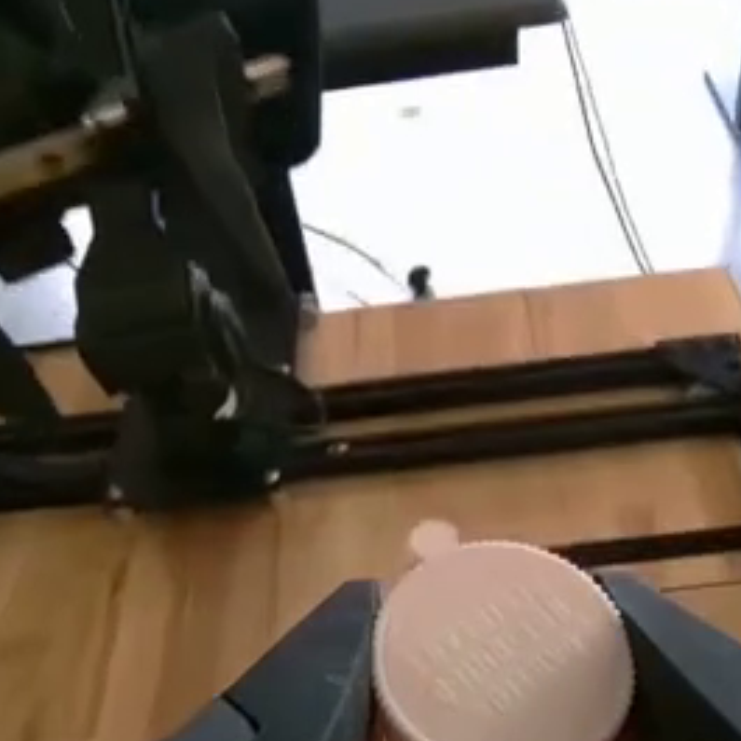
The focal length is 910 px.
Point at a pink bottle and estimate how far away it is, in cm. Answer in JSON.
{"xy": [499, 641], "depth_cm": 8.9}
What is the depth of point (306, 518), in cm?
59.6
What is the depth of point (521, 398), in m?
0.637
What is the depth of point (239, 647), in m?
0.534
